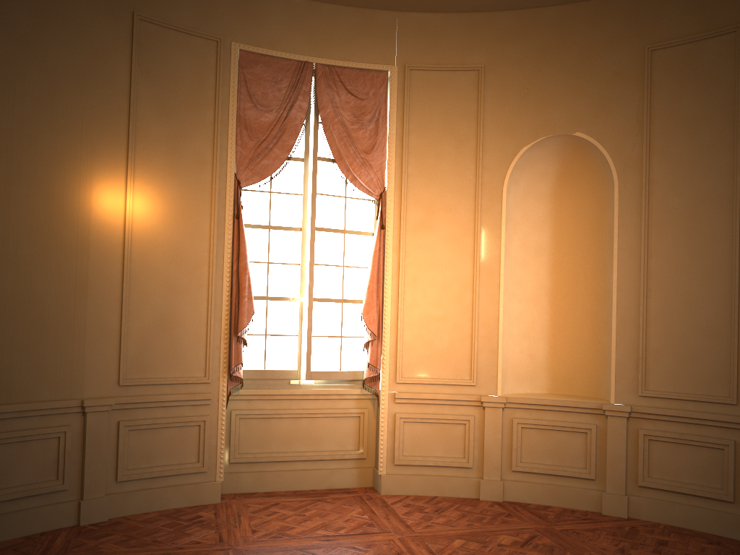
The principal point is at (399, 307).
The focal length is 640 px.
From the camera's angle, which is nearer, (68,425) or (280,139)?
(68,425)

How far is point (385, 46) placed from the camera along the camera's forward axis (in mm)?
5673

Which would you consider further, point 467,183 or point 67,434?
point 467,183

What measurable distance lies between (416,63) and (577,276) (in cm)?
238

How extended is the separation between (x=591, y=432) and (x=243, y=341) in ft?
9.68

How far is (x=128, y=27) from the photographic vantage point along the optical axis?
4807 millimetres

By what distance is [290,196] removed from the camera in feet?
18.6

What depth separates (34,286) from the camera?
434cm

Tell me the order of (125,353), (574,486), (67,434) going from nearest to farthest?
(67,434), (125,353), (574,486)

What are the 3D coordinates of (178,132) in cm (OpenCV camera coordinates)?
(-174, -137, 505)

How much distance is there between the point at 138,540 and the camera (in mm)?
4253

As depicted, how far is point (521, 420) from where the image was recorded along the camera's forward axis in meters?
5.46

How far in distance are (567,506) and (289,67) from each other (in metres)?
4.38

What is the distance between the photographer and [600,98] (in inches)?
210

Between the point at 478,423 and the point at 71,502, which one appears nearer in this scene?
the point at 71,502

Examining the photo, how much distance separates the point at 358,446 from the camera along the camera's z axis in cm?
581

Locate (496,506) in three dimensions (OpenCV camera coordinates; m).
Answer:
(0.81, 1.65, 5.31)

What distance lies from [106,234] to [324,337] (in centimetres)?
193

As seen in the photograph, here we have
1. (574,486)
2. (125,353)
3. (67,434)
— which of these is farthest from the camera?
(574,486)

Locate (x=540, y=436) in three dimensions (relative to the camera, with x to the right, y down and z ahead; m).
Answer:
(1.20, 1.10, 5.44)

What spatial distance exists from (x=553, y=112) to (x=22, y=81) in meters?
4.02

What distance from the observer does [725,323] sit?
4.76 m

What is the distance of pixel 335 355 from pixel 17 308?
2.48 meters
